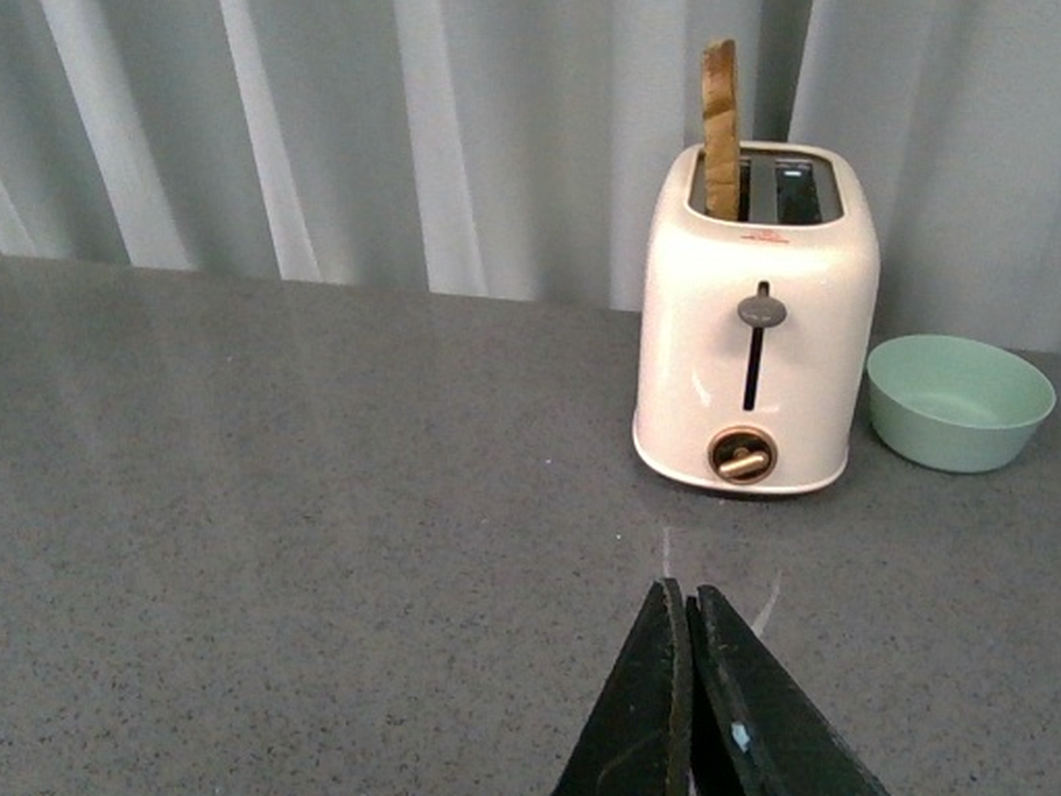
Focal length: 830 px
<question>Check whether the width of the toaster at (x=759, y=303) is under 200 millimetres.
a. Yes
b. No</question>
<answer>a</answer>
